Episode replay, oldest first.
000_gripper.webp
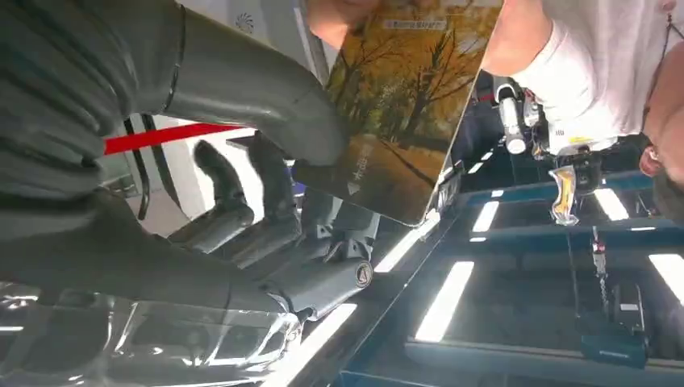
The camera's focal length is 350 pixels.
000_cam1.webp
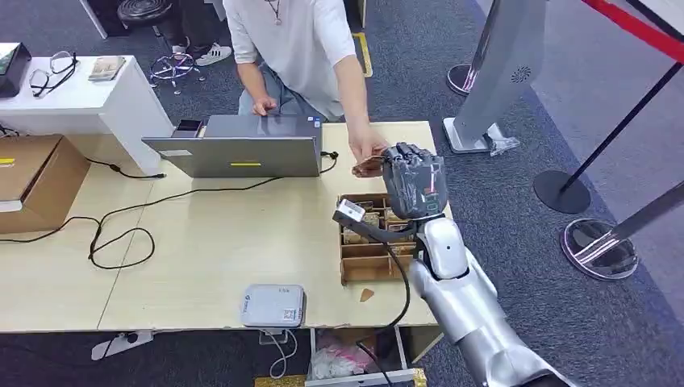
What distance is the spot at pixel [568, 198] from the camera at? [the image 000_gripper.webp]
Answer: 4.2 feet
